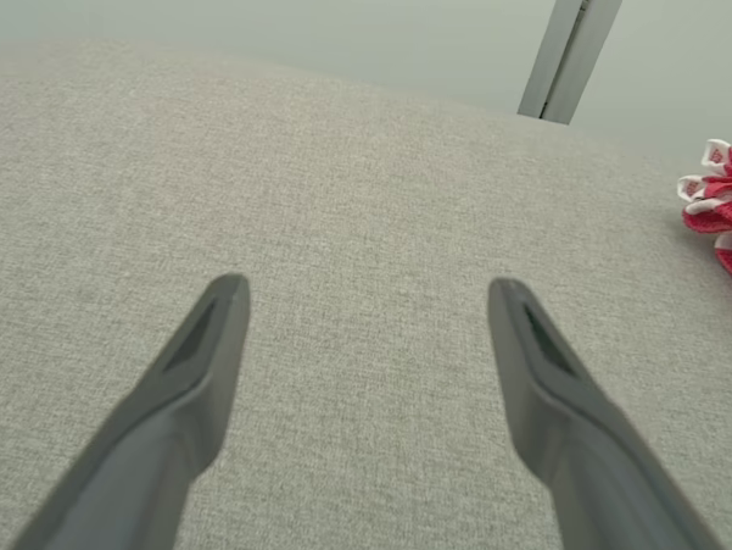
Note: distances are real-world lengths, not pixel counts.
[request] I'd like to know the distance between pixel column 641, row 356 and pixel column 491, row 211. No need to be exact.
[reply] 11 cm
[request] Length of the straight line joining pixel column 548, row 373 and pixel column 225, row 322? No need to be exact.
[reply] 5 cm
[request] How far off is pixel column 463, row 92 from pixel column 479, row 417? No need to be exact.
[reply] 66 cm
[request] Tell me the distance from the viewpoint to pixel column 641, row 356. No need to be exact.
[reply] 27 cm
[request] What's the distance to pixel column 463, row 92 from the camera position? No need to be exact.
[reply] 81 cm
